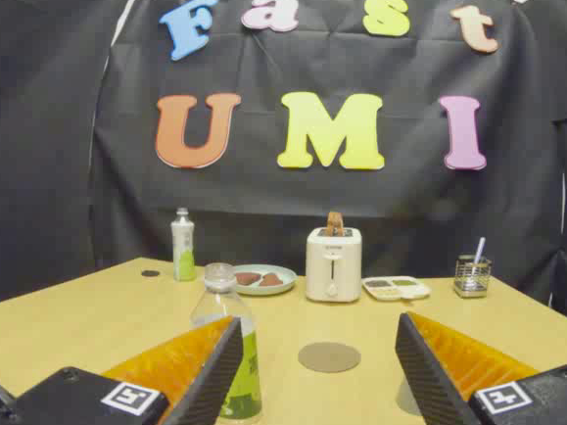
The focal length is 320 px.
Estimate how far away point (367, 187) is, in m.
1.000
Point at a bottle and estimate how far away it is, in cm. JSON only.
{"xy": [247, 383], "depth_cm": 22.8}
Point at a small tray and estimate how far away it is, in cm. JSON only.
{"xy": [397, 288], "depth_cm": 72.1}
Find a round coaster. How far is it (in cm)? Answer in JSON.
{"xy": [329, 356], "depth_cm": 41.1}
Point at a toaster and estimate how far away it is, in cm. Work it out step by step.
Pixel: (334, 263)
Opposite edges: (305, 263), (360, 265)
Size in pixels = √((360 − 305)² + (265 − 263)²) = 55 px
Actual size ≈ 12.1 cm
Distance = focal length × actual size / size in pixels = 320 × 12.1 / 55 = 70.4 cm
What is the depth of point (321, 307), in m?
0.634
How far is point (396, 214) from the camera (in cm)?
99.6
